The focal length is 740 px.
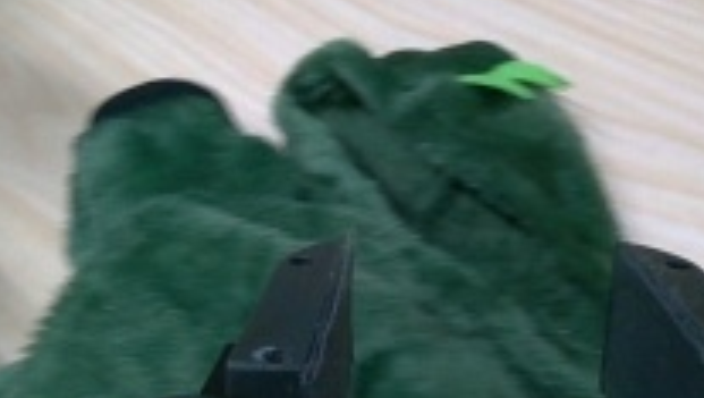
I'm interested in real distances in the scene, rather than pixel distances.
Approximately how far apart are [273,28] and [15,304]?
14.2cm

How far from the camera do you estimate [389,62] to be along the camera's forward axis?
0.806 feet

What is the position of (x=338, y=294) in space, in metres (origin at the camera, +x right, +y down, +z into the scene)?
(-0.001, 0.011, 0.087)

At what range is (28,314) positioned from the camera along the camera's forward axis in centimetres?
23.9

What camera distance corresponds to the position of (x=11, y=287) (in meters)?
0.246

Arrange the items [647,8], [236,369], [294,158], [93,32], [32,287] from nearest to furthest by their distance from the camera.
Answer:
1. [236,369]
2. [294,158]
3. [32,287]
4. [647,8]
5. [93,32]

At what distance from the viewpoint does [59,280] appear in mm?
245

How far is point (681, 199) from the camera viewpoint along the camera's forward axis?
8.86 inches

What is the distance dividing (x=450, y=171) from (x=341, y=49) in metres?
0.058

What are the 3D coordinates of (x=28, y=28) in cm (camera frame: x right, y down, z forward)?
(-13.6, -7.1, 32.8)

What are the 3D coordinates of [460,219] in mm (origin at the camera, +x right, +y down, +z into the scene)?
(31, 6, 208)

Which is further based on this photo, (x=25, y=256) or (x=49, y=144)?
(x=49, y=144)

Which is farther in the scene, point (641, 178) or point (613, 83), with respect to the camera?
point (613, 83)

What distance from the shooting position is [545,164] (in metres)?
0.214

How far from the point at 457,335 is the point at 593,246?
57mm

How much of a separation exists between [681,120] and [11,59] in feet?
0.861

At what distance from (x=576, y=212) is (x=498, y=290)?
3.6 cm

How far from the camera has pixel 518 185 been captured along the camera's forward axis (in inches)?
8.24

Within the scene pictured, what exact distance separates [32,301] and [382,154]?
12.2cm

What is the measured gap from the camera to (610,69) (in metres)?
0.263

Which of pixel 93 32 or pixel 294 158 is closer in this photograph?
pixel 294 158

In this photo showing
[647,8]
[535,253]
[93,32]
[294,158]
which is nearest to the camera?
[535,253]

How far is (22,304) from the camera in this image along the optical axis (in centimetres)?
24.1
